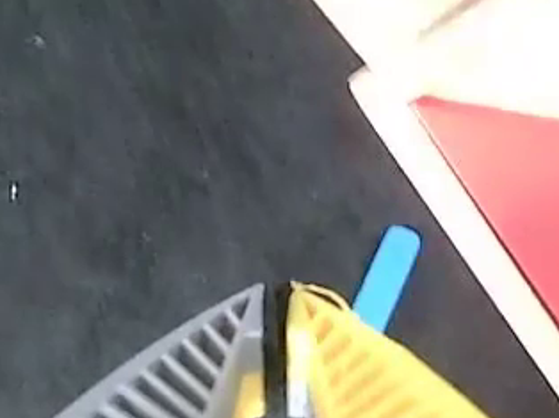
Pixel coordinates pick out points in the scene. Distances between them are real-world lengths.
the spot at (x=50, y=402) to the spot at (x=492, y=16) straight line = 6.2 inches
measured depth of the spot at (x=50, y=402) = 9.2 inches
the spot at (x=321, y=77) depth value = 7.3 inches
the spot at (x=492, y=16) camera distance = 6.8 inches
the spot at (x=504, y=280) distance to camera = 7.9 inches
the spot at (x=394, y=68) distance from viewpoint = 7.1 inches
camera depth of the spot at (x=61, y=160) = 7.8 inches
